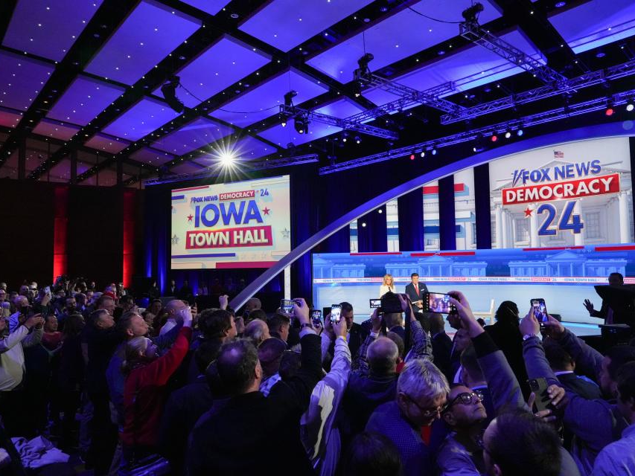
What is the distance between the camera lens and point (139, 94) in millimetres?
10495

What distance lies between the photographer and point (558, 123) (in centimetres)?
856

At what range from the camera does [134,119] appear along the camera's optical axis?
12199 millimetres

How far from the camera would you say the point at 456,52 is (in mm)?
7480

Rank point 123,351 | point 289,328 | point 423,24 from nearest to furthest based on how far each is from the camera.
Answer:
point 123,351
point 289,328
point 423,24

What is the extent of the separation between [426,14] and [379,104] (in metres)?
3.43

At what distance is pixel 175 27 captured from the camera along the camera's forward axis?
7665mm

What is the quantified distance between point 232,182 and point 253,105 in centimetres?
317

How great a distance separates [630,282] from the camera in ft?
25.0

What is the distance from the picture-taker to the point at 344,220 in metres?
7.35

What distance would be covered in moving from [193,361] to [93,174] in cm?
1562

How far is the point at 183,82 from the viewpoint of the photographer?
31.5ft

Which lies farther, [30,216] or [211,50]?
[30,216]

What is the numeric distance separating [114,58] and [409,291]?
23.7 ft

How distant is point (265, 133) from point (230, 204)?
2.30m

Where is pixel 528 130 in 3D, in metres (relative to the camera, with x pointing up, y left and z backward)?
(2.16, -4.24, -8.98)

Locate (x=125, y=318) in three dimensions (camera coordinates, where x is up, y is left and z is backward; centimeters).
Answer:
(-57, 136, -323)

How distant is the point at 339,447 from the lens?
216 cm

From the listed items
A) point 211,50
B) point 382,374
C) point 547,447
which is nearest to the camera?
point 547,447

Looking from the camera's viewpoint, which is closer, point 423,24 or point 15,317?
point 15,317

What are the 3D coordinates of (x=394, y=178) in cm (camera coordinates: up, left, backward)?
(152, -195, -1143)

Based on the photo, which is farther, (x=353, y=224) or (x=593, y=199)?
(x=353, y=224)

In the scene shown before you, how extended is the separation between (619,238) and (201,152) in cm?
1140
